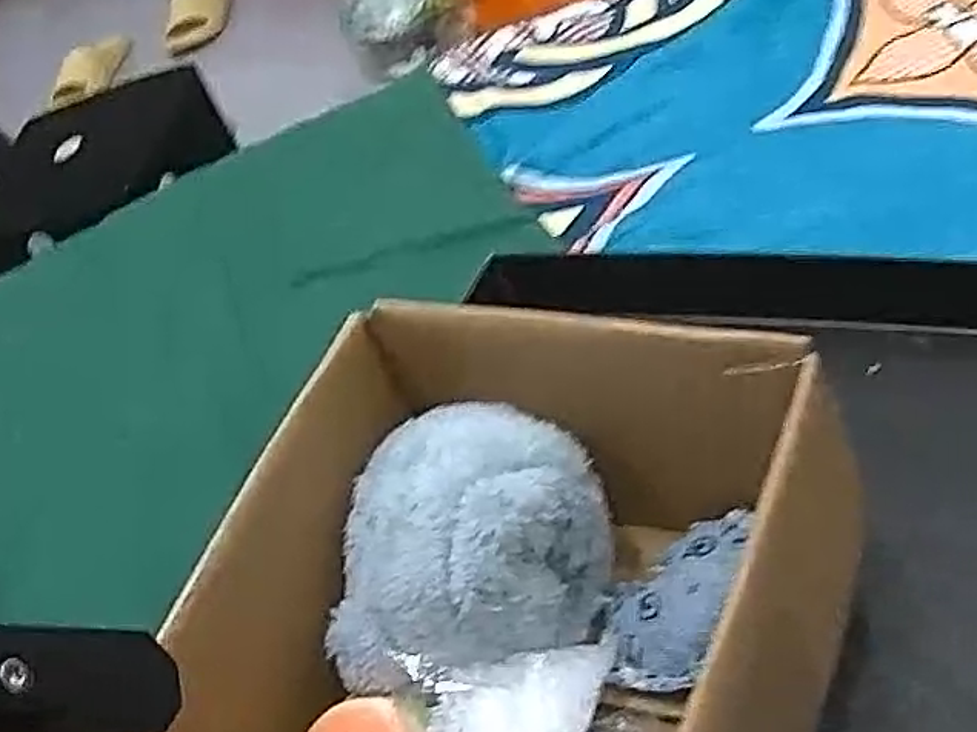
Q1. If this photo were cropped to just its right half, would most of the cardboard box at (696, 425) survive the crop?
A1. yes

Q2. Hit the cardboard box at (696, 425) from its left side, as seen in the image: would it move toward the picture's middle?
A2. no

